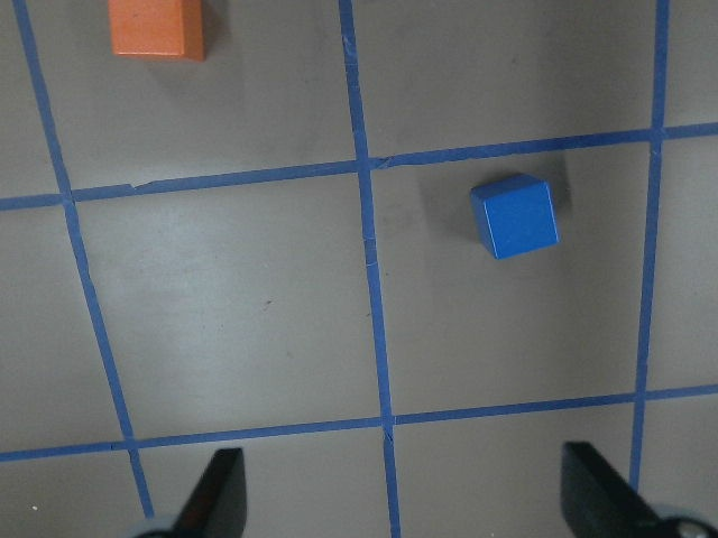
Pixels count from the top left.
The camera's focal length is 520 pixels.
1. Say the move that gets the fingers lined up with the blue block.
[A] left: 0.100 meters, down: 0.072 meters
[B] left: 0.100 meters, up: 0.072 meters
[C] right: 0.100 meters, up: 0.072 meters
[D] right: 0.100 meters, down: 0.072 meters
C
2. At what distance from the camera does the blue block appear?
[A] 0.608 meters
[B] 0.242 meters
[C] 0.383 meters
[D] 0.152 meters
C
